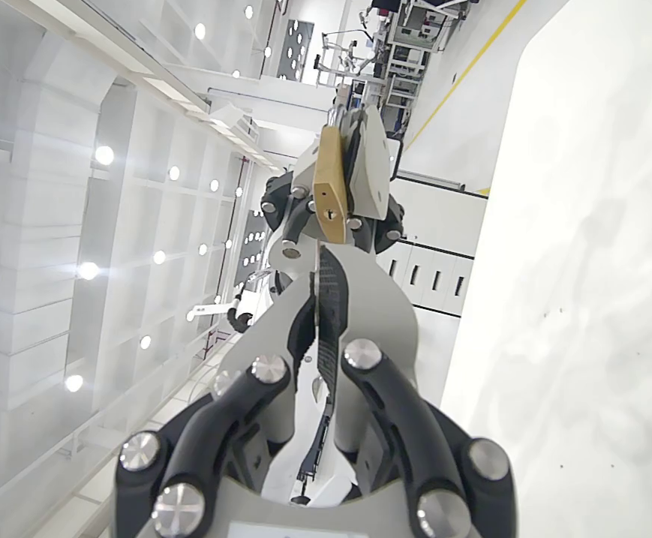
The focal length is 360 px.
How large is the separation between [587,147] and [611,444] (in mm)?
249

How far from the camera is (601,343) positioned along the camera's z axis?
27.2 cm

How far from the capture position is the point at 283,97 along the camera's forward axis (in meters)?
4.70

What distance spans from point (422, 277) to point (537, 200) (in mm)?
1677

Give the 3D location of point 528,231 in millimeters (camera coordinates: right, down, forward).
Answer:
(226, -44, 411)

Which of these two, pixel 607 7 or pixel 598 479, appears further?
pixel 607 7

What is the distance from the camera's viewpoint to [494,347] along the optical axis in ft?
1.44

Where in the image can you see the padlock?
(331,180)

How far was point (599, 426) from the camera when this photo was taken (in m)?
0.26

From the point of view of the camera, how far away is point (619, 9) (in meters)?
0.31

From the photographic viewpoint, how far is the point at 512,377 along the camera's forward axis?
0.38 m

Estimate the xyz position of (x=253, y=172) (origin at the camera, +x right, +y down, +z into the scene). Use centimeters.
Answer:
(-133.9, -187.0, 662.3)

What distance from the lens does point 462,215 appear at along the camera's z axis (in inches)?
84.49

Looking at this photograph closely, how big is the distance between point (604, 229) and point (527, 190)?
150 millimetres

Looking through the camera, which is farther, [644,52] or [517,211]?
[517,211]

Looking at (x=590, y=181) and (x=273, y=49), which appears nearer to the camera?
(x=590, y=181)

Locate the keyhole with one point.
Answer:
(331, 214)

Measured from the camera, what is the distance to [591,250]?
0.993 ft

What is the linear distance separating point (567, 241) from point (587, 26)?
0.22 m
